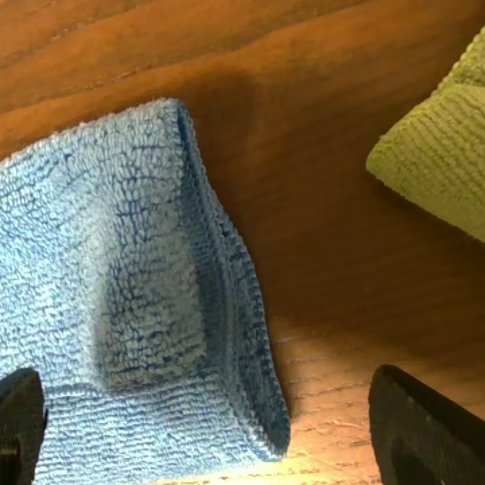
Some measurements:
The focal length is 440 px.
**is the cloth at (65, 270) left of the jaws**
yep

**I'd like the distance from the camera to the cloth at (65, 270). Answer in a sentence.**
Relative to the camera, the cloth at (65, 270) sits at a depth of 13.2 cm.

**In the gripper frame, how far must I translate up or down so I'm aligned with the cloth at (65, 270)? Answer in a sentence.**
In the eye-in-hand camera, the up/down gap between the gripper's aim and the cloth at (65, 270) is 0.8 cm up.

